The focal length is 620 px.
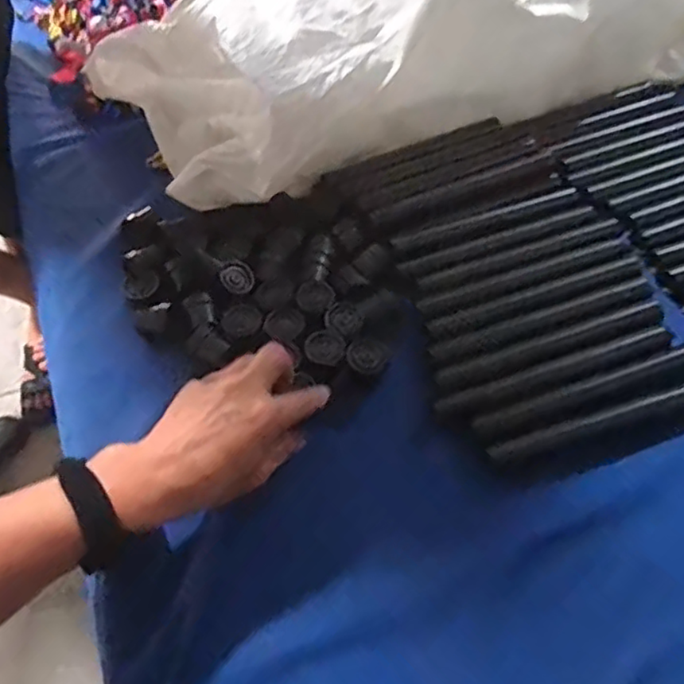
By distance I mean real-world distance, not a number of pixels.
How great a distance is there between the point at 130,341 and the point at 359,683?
1.107 ft

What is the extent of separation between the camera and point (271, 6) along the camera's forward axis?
577 mm

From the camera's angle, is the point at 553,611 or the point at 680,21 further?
the point at 680,21

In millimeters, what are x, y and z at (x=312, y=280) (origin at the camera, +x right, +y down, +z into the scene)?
(-29, -60, 591)

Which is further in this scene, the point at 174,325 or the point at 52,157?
the point at 52,157

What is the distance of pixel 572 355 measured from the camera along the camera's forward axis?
1.833 feet

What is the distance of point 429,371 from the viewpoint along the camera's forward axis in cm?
54.6

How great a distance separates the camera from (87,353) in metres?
0.578

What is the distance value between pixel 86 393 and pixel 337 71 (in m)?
0.387

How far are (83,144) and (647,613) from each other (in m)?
0.759

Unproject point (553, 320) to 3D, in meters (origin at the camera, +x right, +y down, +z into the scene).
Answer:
(0.188, -0.021, 0.581)

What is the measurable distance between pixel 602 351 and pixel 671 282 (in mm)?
121

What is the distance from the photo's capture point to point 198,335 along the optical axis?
1.825 feet

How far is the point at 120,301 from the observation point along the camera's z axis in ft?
1.917

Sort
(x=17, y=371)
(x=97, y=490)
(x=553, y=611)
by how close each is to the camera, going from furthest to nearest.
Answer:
(x=17, y=371) → (x=553, y=611) → (x=97, y=490)

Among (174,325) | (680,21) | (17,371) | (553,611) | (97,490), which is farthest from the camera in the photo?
(17,371)

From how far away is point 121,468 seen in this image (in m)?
0.400

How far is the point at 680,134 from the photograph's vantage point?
751mm

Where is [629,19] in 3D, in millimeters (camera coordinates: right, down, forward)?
(335, -379, 731)

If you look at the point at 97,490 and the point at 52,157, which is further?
the point at 52,157

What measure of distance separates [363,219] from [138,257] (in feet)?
0.758

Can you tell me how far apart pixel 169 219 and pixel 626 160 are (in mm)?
517

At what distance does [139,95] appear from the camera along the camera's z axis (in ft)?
2.344
